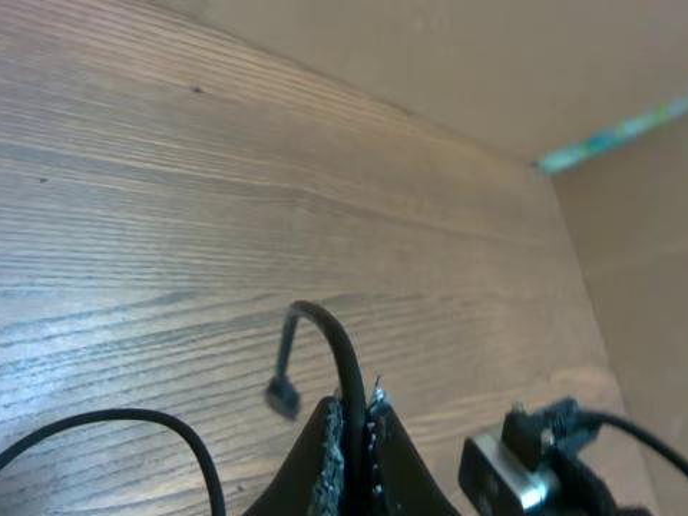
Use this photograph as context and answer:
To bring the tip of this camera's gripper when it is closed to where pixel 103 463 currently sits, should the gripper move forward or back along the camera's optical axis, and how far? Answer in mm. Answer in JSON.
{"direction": "forward", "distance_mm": 172}

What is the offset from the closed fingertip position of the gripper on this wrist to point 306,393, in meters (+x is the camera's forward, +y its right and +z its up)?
(0.275, -0.033, -0.073)

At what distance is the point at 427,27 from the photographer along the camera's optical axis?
19.19 inches

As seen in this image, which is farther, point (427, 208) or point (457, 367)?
point (427, 208)

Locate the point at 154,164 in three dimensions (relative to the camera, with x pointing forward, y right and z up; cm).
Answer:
(35.0, -14.0, 6.9)

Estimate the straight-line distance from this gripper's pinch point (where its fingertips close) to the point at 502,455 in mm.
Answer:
135

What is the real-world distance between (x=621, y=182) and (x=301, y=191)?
656 millimetres

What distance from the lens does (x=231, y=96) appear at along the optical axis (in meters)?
0.421

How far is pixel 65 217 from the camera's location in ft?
0.977

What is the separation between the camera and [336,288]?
42.9cm

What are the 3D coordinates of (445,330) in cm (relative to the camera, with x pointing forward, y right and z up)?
(51.8, 11.3, -8.1)

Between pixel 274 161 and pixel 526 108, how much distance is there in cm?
43.5

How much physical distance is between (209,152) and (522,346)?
47.0 cm

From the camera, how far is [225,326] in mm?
345

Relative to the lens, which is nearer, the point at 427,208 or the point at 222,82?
the point at 222,82

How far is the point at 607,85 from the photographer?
0.651m

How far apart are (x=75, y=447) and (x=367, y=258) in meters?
0.291

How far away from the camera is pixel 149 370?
0.986 ft

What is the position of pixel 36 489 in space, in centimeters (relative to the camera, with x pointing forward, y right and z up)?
(24.5, -15.9, -12.0)

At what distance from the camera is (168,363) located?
0.309 m

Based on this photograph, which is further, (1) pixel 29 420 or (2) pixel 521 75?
(2) pixel 521 75

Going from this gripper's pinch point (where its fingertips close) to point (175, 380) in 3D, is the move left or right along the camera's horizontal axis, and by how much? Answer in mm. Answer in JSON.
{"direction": "left", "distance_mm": 113}

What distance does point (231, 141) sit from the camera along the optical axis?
40.5 centimetres

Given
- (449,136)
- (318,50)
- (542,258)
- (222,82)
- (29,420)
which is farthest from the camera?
(542,258)

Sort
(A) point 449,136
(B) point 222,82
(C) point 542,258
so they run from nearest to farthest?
1. (B) point 222,82
2. (A) point 449,136
3. (C) point 542,258

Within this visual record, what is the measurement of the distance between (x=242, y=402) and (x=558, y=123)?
664 mm

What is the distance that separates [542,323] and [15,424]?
63.9cm
